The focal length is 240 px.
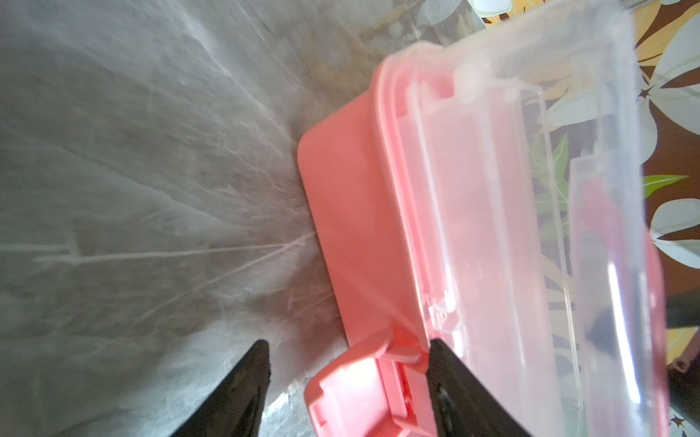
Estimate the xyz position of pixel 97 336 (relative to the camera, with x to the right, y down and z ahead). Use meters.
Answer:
(-0.086, 0.039, 0.084)

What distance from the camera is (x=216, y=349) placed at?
109mm

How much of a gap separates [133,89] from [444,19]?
1.128 feet

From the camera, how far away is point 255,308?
122 millimetres

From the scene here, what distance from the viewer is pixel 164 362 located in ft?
0.32

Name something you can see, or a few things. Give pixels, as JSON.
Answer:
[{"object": "latch", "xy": [352, 389]}]

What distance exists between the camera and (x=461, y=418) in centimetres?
6.9

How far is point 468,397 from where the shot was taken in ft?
0.22

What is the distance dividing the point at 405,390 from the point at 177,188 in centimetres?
13.2

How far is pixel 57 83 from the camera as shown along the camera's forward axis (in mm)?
81

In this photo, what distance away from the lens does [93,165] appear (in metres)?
0.09

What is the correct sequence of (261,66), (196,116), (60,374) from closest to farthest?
(60,374) < (196,116) < (261,66)

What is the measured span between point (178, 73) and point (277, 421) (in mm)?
161

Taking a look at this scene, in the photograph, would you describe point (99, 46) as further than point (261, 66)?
No

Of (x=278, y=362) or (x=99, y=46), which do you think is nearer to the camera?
(x=99, y=46)

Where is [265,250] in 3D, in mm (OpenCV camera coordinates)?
(-43, 17, 127)

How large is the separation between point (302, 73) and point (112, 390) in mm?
162

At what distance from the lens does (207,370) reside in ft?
0.35
